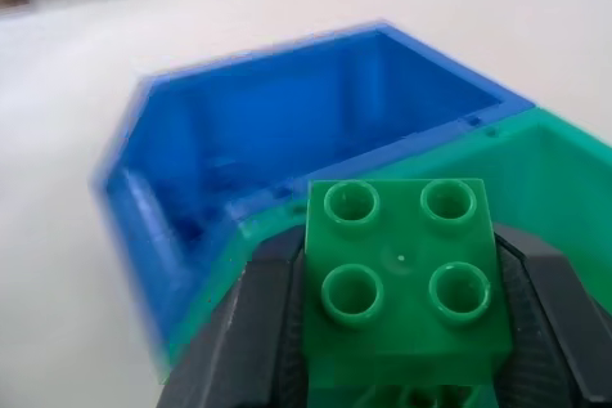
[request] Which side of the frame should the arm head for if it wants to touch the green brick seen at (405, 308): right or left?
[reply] Right
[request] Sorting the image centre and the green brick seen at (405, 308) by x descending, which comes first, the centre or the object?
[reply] The object
